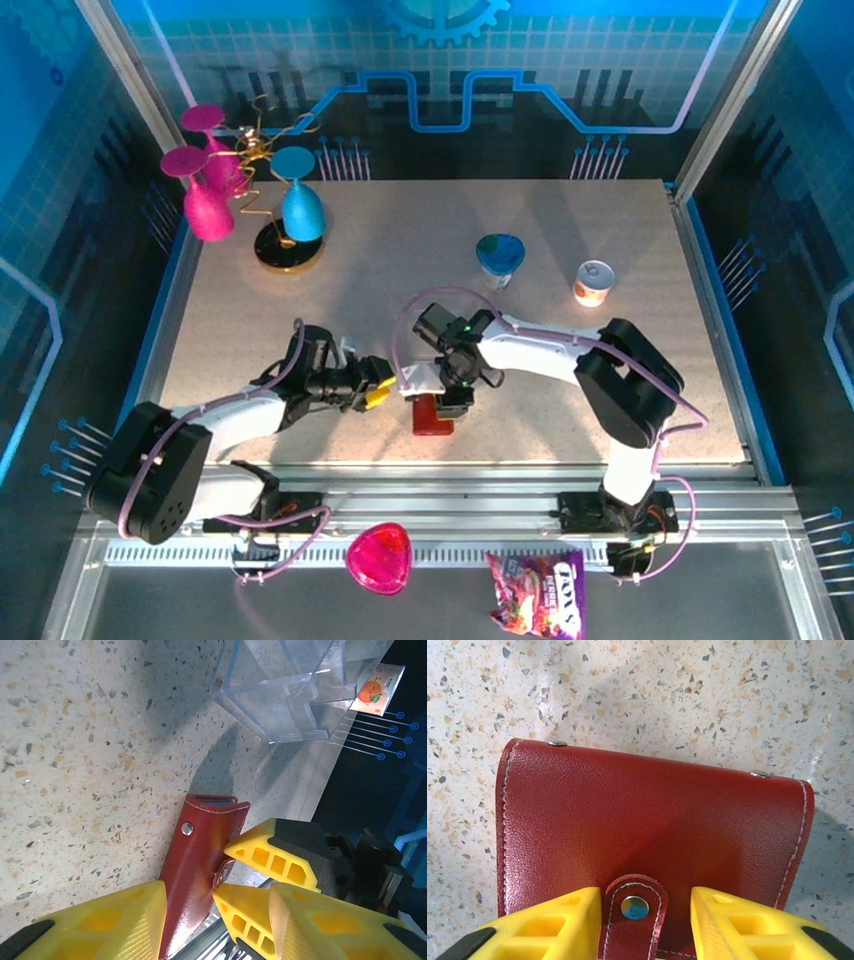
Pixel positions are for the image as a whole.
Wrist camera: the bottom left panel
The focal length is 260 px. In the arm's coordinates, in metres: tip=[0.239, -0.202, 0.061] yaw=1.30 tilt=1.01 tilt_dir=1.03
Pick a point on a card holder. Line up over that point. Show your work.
Card holder: at (197, 860)
Where the gripper would land: (119, 834)
Error right in the picture: about 0.029 m
Error up in the picture: about -0.037 m
Picture right, in the arm's axes = (cos(yaw), sin(yaw)) = (cos(1.30), sin(1.30)) = (0.267, 0.964)
Picture up, in the arm's axes = (-sin(yaw), cos(yaw)) = (-0.964, 0.267)
Move = error right * picture right + error up * picture up = 0.029 * (0.267, 0.964) + (-0.037) * (-0.964, 0.267) = (0.043, 0.018) m
Target = tip + move = (0.239, -0.202) + (0.043, 0.018) = (0.282, -0.184) m
Distance to move = sqrt(0.043^2 + 0.018^2) = 0.047 m
Lined up before moving (within 0.02 m)? 0.047 >= 0.02, so no
